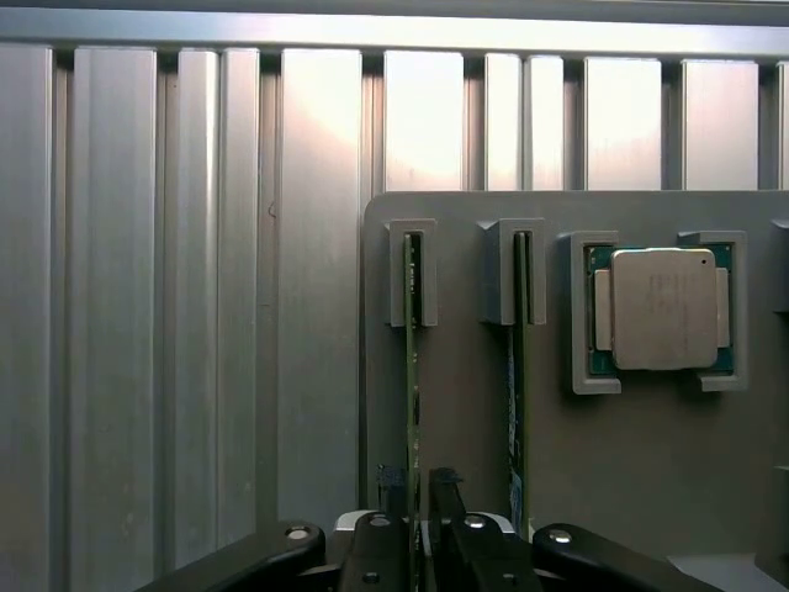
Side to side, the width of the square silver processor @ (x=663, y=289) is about 38 millimeters.
